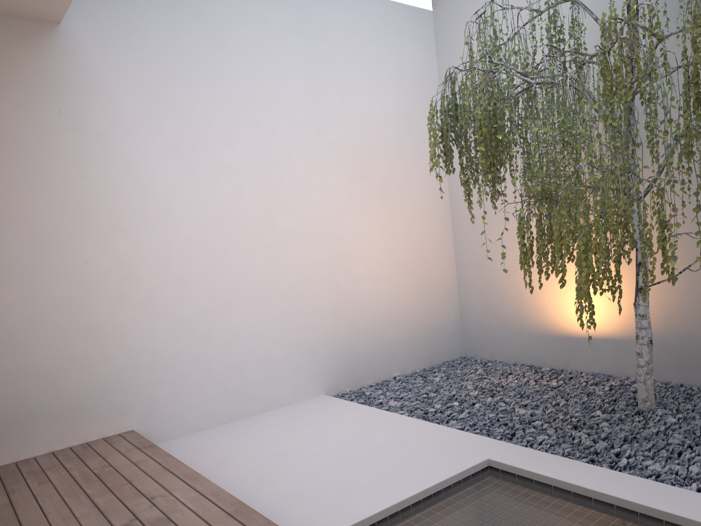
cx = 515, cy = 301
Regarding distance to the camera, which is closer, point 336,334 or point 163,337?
point 163,337

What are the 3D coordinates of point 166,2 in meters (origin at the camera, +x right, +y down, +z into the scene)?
(-2.27, -1.94, 3.72)

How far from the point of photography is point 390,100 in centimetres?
496

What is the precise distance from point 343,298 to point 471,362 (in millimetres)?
1364

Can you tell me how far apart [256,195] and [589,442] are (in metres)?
2.96

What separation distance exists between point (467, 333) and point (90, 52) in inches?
138

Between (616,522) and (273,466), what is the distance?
6.32 ft

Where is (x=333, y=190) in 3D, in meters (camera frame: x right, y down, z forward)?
(-1.45, -0.89, 4.60)

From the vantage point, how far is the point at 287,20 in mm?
4292

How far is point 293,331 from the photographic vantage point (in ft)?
14.4

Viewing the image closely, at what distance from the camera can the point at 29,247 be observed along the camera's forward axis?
3268 mm

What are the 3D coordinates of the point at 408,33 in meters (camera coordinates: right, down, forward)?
(-0.96, -2.36, 5.07)

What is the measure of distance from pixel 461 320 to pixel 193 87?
9.54 feet

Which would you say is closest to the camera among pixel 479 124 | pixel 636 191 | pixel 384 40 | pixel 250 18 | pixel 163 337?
pixel 636 191

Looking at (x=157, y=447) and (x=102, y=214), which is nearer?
(x=157, y=447)

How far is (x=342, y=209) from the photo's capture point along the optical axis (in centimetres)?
466

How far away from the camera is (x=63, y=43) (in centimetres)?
335

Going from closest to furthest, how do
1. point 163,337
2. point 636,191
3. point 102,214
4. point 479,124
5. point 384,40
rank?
1. point 636,191
2. point 479,124
3. point 102,214
4. point 163,337
5. point 384,40

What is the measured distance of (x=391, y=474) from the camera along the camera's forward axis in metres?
2.90

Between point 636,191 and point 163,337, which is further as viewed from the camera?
point 163,337

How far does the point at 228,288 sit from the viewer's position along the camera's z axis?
4.05 meters

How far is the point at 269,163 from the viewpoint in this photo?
4226 millimetres

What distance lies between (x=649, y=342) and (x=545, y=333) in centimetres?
144
